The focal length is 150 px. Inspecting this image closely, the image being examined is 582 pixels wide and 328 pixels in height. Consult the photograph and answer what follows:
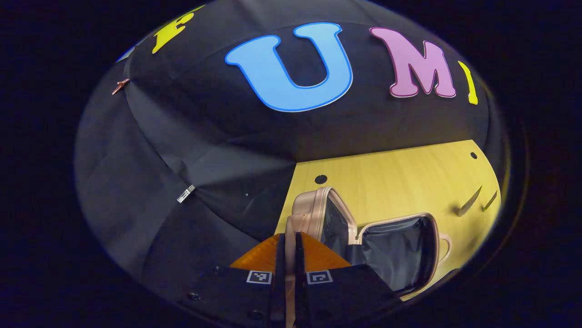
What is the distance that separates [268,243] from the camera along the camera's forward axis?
118 millimetres

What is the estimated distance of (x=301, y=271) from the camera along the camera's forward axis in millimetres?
76

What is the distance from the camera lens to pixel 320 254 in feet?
0.321

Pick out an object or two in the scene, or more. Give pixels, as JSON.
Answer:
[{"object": "pink suitcase", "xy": [390, 254]}]

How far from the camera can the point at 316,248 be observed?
0.358 ft

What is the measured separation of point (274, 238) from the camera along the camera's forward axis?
130mm

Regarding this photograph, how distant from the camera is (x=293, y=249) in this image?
0.113 m

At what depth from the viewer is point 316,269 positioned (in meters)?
0.076
